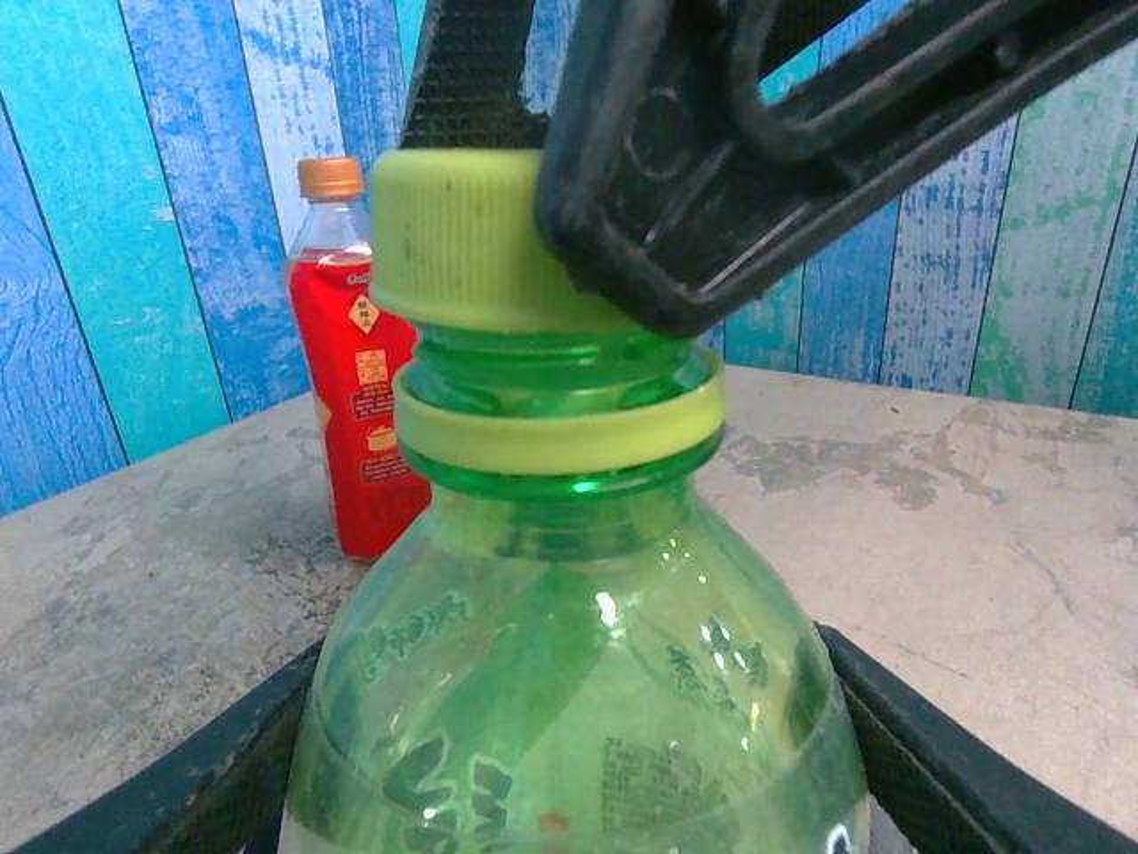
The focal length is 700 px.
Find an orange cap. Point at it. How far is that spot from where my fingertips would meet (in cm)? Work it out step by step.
Where the fingertips would meet: at (576, 668), depth: about 9.5 cm
Orange cap: at (328, 173), depth: about 33.4 cm
Ahead = object depth - fingertip depth = 33.4 - 9.5 = 23.9 cm
Right of the fingertips: about -11.9 cm
Down from the fingertips: about -15.6 cm
Straight-line distance = sqrt(ahead^2 + right^2 + down^2) = sqrt(23.9^2 + (-11.9)^2 + (-15.6)^2) = 30.9 cm
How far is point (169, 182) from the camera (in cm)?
55.4
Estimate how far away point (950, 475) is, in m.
0.470
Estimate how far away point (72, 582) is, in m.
0.396
